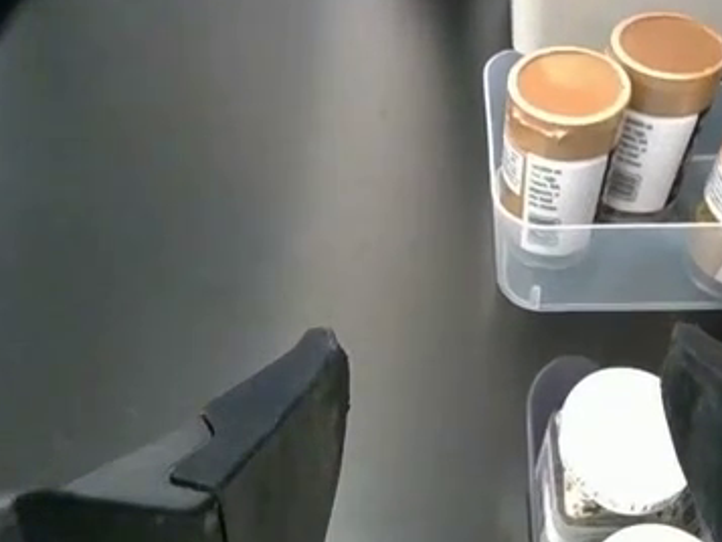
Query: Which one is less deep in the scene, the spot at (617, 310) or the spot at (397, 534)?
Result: The spot at (397, 534) is closer.
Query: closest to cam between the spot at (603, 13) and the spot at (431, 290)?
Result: Going with the spot at (431, 290).
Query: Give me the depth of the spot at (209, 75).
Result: It's roughly 51.8 centimeters from the lens.
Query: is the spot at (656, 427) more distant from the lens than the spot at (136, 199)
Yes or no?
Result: no
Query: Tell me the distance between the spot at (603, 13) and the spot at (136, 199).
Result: ~34.3 centimeters
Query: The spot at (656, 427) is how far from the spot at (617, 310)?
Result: Around 16.7 centimeters, point to point.
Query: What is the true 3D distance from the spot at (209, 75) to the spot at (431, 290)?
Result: Just about 26.5 centimeters.
